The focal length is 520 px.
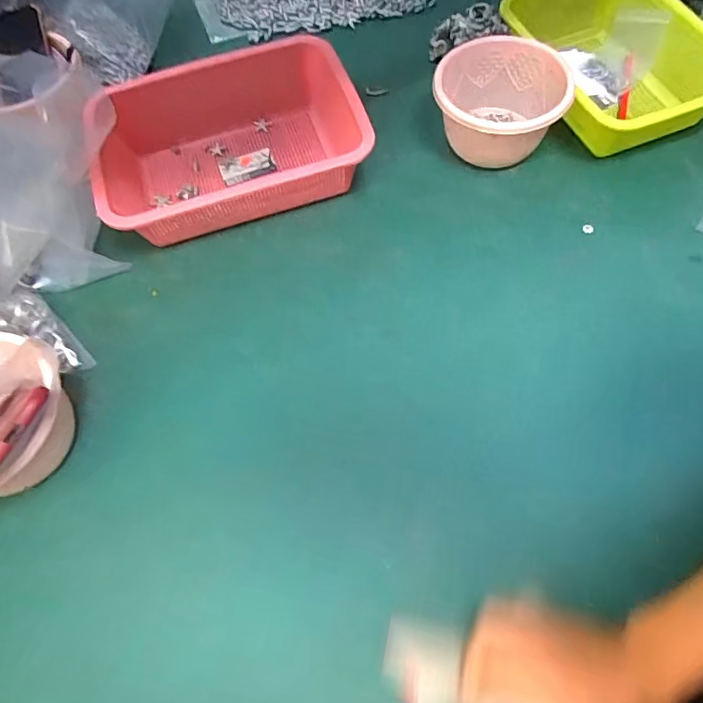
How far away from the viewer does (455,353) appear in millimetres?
529

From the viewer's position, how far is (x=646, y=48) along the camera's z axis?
702mm

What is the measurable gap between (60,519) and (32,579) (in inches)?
2.01

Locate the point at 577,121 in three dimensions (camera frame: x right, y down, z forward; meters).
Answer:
(0.272, -0.277, 0.624)

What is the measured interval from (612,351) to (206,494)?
0.419 meters

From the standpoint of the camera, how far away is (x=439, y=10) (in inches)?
32.44

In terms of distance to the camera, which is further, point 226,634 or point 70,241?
point 70,241

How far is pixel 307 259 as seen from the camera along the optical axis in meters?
0.594

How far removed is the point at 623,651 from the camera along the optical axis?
1.146 feet

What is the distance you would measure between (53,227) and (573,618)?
63.6 centimetres

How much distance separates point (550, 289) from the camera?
21.97 inches

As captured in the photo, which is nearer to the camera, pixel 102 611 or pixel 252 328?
pixel 102 611

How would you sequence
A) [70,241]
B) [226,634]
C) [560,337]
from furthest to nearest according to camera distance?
[70,241], [560,337], [226,634]

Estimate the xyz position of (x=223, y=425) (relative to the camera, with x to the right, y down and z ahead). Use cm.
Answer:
(-12.5, 7.2, 50.8)

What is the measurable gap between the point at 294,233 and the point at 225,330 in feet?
0.477

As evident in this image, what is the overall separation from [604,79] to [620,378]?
1.388 ft

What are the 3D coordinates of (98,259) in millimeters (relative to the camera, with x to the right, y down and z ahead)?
(-298, -109, 613)

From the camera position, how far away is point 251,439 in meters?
0.503

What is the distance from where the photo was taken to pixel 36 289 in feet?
1.965

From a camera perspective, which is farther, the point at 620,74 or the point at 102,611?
the point at 620,74

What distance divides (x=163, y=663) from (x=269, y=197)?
1.579 ft

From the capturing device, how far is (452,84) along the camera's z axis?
648mm

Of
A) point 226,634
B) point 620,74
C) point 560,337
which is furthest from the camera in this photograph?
point 620,74
